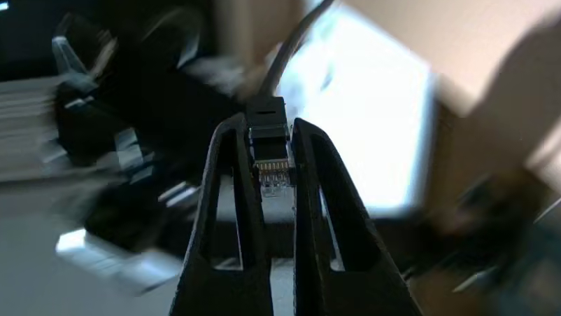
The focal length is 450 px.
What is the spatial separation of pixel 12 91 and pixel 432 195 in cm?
232.9

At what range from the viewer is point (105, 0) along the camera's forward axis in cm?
233.6

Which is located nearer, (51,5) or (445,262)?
(445,262)

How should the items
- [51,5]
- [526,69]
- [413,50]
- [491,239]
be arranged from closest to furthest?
[526,69] < [491,239] < [413,50] < [51,5]

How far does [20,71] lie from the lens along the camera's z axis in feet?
8.084

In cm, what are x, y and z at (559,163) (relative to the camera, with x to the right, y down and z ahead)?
(28.7, 0.5, 49.9)

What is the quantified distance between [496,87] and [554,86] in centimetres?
9.0

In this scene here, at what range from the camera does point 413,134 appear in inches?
61.47

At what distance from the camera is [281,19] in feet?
7.767

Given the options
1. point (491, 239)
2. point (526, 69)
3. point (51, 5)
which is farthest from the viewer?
point (51, 5)

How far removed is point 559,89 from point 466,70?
0.158m

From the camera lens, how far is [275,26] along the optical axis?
7.816ft

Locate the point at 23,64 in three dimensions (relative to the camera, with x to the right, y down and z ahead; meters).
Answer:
(-1.491, -0.543, 2.442)

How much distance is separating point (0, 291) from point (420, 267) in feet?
8.409

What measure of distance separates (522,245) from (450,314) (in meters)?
1.687

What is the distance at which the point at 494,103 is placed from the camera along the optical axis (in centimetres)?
58.6

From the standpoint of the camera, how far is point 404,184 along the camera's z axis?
5.389 ft

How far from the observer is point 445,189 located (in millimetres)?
1600

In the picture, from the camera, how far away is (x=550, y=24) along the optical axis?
19.06 inches

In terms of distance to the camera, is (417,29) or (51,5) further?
(51,5)

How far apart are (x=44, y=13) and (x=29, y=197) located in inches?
49.28

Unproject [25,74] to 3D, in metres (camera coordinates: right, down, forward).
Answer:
(-1.498, -0.489, 2.478)
